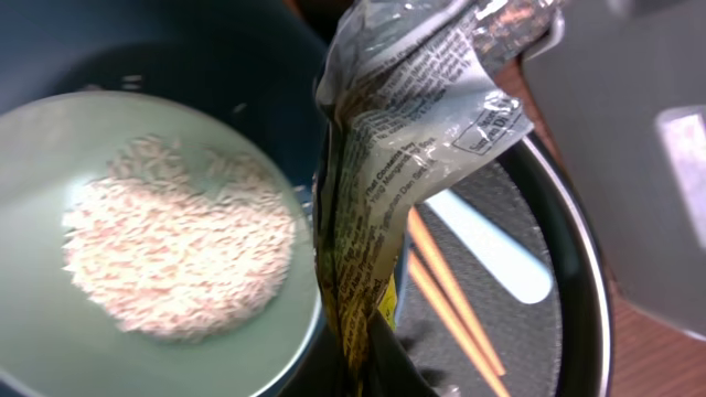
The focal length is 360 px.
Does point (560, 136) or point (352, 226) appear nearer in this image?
point (352, 226)

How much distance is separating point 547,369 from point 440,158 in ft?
0.593

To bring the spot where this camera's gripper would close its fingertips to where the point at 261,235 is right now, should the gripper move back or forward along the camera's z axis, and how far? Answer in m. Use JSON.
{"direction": "forward", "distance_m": 0.060}

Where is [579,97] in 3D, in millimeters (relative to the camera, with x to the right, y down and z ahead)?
(93, -42, 148)

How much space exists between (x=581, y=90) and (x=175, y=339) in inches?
8.09

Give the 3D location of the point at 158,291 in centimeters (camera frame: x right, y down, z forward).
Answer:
(-8.6, 4.0, 15.4)

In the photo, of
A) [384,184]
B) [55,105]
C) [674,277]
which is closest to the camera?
[384,184]

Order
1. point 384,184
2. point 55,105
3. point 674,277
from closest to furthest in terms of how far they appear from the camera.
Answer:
point 384,184 → point 55,105 → point 674,277

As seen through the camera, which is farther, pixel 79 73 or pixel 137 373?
pixel 137 373

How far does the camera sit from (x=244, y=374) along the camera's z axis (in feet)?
0.532

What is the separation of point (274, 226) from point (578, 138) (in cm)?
14.2

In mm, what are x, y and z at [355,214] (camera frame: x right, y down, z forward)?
(0, 3, 80)

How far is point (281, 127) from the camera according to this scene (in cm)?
14.8

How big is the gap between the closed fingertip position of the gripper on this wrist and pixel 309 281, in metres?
0.066

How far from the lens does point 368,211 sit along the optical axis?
0.256 feet

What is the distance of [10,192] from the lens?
0.135 metres

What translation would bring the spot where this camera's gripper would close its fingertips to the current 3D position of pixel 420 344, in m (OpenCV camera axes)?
(0.035, 0.043, 0.092)

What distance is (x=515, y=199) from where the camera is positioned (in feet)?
0.579

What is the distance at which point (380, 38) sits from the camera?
0.088 metres

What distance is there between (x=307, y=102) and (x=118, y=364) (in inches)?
5.52

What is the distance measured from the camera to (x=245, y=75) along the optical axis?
14.2 centimetres

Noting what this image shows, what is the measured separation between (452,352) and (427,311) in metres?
0.029

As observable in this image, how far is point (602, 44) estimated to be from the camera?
125 mm

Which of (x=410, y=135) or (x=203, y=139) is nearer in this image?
(x=410, y=135)

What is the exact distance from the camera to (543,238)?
0.182 meters

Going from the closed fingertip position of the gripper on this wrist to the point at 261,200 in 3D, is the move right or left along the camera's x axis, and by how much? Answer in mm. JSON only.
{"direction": "left", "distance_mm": 39}

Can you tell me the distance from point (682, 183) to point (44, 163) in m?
0.236
